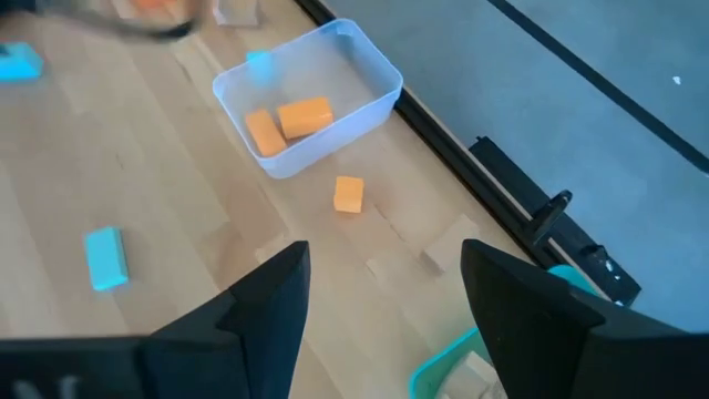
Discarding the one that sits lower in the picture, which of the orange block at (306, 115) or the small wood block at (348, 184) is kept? The orange block
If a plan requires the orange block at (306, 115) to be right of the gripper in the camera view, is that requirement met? No
